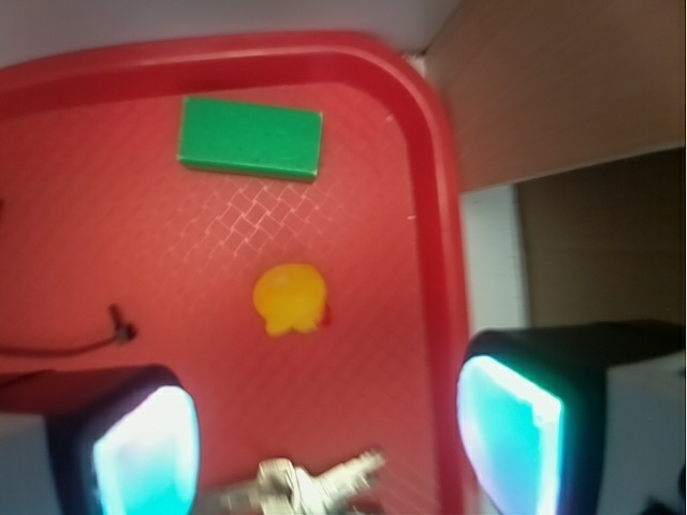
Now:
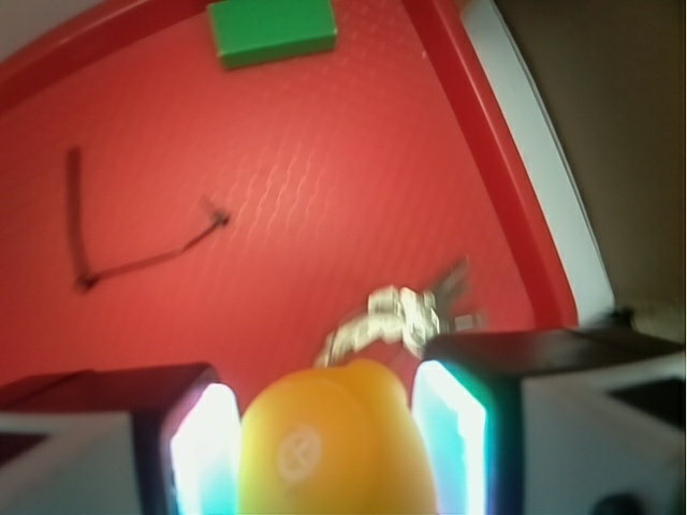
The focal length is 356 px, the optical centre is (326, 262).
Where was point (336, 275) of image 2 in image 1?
[235, 429]
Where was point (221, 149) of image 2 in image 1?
[150, 256]
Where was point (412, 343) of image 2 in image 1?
out of view
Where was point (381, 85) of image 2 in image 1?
[353, 242]
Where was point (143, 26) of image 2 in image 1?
[106, 92]
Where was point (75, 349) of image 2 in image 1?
out of view
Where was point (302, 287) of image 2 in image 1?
hidden
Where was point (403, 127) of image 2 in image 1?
[361, 294]
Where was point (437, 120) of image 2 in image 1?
[402, 298]
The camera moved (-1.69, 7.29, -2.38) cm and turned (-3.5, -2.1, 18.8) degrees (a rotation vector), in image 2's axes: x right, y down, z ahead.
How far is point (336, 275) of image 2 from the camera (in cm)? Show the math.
In image 1: (235, 429)
Lens distortion: small
With the camera's turn undone = (235, 429) rotated by (3.5, 2.1, -18.8) degrees = (304, 420)
Disparity in y = 420 - 275 = 145 px
Pixels from centre = 420 - 262 = 158 px
Depth = (focal length · move down - pixels from centre · move ahead) / disparity = (356 · 7.29 - 158 · (-2.38)) / 145 = (2595.24 - (-376.04)) / 145 = 2971.28 / 145 = 20.5 cm
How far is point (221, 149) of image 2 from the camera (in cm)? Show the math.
In image 1: (150, 256)
Lens distortion: small
With the camera's turn undone = (150, 256) rotated by (3.5, 2.1, -18.8) degrees = (170, 289)
Disparity in y = 289 - 149 = 140 px
Pixels from centre = 289 - 262 = 27 px
Depth = (focal length · move down - pixels from centre · move ahead) / disparity = (356 · 7.29 - 27 · (-2.38)) / 140 = (2595.24 - (-64.26)) / 140 = 2659.5 / 140 = 19.0 cm
